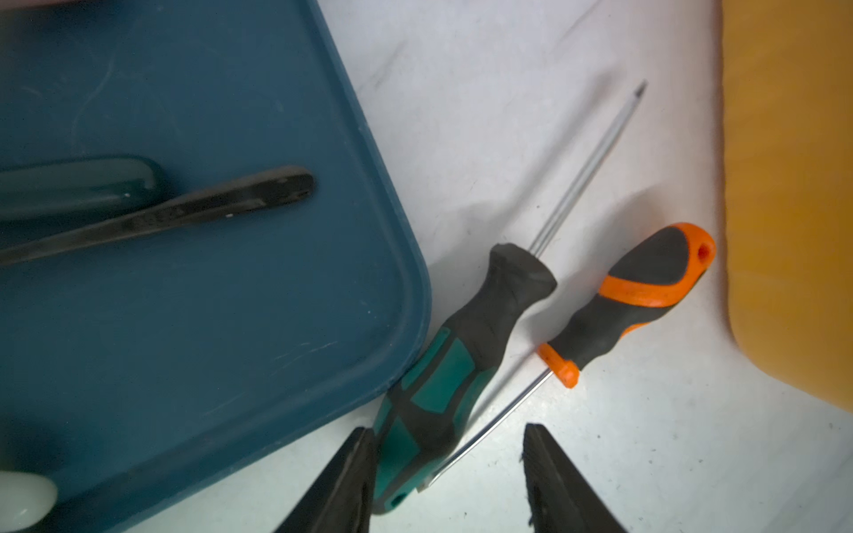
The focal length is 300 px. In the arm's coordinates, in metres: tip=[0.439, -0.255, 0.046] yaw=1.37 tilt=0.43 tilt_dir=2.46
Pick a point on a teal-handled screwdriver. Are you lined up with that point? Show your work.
Teal-handled screwdriver: pixel (428, 404)
Going straight down, the gripper lands at: (441, 437)
Error right in the image ≈ -0.004 m
Error up in the image ≈ 0.010 m
Image right, in the arm's axes = (cos(yaw), sin(yaw)) = (cos(1.37), sin(1.37)) = (0.199, 0.980)
Image up, in the arm's axes = (-sin(yaw), cos(yaw)) = (-0.980, 0.199)
Move = error right · image right + error up · image up = -0.004 · (0.199, 0.980) + 0.010 · (-0.980, 0.199) = (-0.011, -0.002) m
New position = tip + move = (0.439, -0.255) + (-0.011, -0.002) = (0.428, -0.257) m
Length of the move = √((-0.011)² + (-0.002)²) = 0.011 m
Lined up (within 0.02 m)? 0.011 < 0.02, so yes
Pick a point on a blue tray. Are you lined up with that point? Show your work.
Blue tray: pixel (188, 345)
Going straight down, the gripper lands at: (441, 437)
Error right in the image ≈ -0.083 m
Error up in the image ≈ 0.025 m
Image right, in the arm's axes = (cos(yaw), sin(yaw)) = (cos(1.37), sin(1.37)) = (0.199, 0.980)
Image up, in the arm's axes = (-sin(yaw), cos(yaw)) = (-0.980, 0.199)
Move = error right · image right + error up · image up = -0.083 · (0.199, 0.980) + 0.025 · (-0.980, 0.199) = (-0.041, -0.076) m
New position = tip + move = (0.439, -0.255) + (-0.041, -0.076) = (0.398, -0.331) m
Length of the move = √((-0.041)² + (-0.076)²) = 0.086 m
Lined up (within 0.02 m)? 0.086 ≥ 0.02, so no
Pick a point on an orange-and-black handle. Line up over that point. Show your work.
Orange-and-black handle: pixel (659, 271)
Going straight down, the gripper lands at: (441, 437)
Error right in the image ≈ 0.083 m
Error up in the image ≈ 0.048 m
Image right, in the arm's axes = (cos(yaw), sin(yaw)) = (cos(1.37), sin(1.37)) = (0.199, 0.980)
Image up, in the arm's axes = (-sin(yaw), cos(yaw)) = (-0.980, 0.199)
Move = error right · image right + error up · image up = 0.083 · (0.199, 0.980) + 0.048 · (-0.980, 0.199) = (-0.031, 0.091) m
New position = tip + move = (0.439, -0.255) + (-0.031, 0.091) = (0.408, -0.164) m
Length of the move = √((-0.031)² + 0.091²) = 0.096 m
Lined up before moving (within 0.02 m)? 0.096 ≥ 0.02, so no
